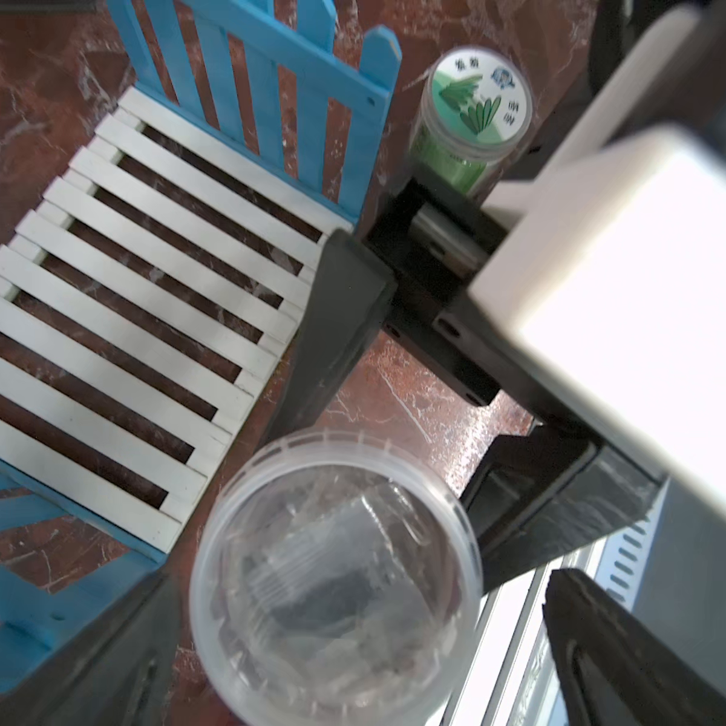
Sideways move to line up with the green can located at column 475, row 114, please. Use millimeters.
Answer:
84 to the right
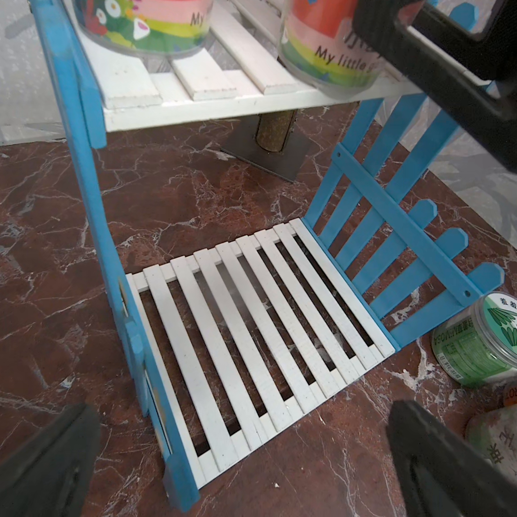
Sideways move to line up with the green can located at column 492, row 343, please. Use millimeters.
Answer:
272 to the right
